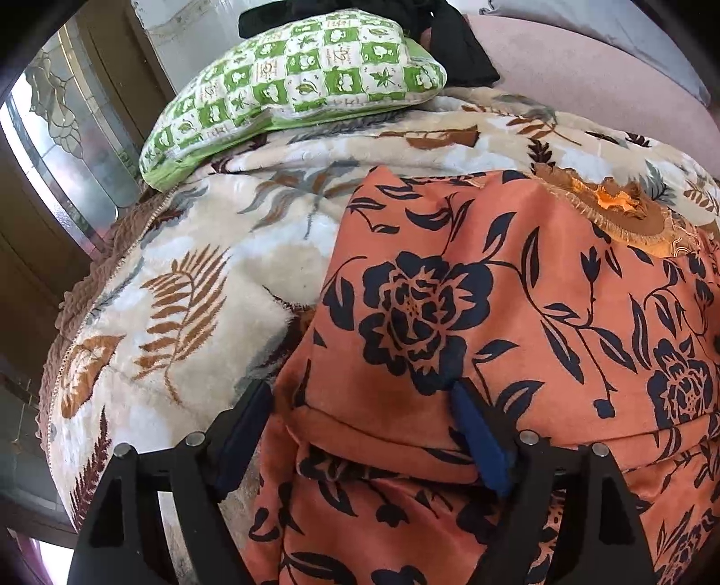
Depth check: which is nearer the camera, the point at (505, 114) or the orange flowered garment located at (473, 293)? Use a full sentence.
Comparing how far the point at (505, 114) and the orange flowered garment located at (473, 293) are from the camera, the nearer is the orange flowered garment located at (473, 293).
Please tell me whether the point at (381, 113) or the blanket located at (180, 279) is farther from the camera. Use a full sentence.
Checking the point at (381, 113) against the blanket located at (180, 279), the farther from the camera turns out to be the point at (381, 113).
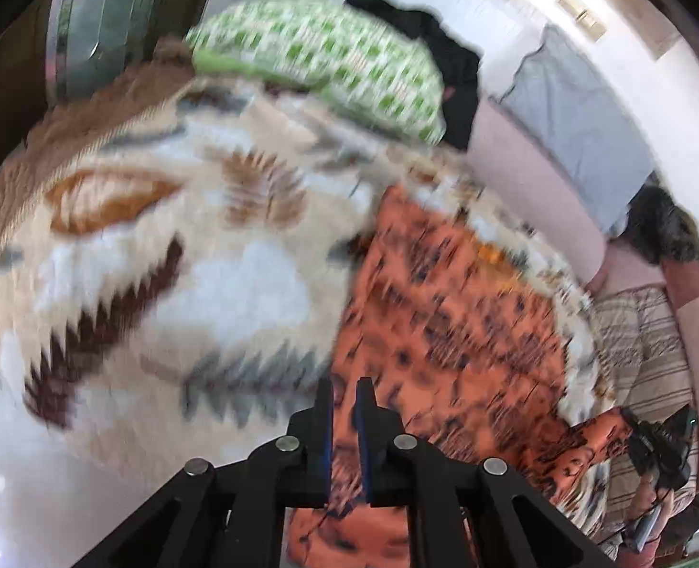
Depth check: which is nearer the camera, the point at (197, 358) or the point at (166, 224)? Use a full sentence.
Comparing how far the point at (197, 358) and the point at (166, 224) are from the camera, the nearer is the point at (197, 358).
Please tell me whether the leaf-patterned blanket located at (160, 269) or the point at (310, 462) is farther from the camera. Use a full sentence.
Checking the leaf-patterned blanket located at (160, 269) against the point at (310, 462), the farther from the camera turns out to be the leaf-patterned blanket located at (160, 269).
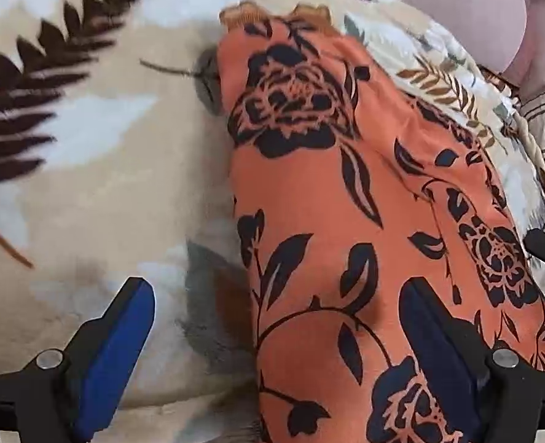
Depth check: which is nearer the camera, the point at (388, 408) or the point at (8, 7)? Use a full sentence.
Comparing how far the point at (388, 408) and the point at (8, 7) are from the camera, the nearer is the point at (388, 408).
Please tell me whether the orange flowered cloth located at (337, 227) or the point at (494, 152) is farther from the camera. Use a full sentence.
Checking the orange flowered cloth located at (337, 227) against the point at (494, 152), the farther from the camera turns out to be the point at (494, 152).
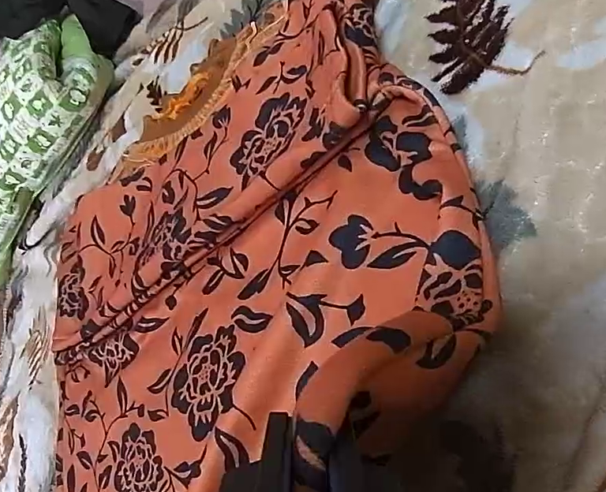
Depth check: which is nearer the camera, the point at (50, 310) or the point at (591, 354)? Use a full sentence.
Comparing how far the point at (50, 310) and the point at (591, 354) are from the camera, the nearer is the point at (591, 354).
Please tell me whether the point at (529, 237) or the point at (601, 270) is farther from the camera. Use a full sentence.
Checking the point at (529, 237) against the point at (601, 270), the farther from the camera turns out to be the point at (529, 237).
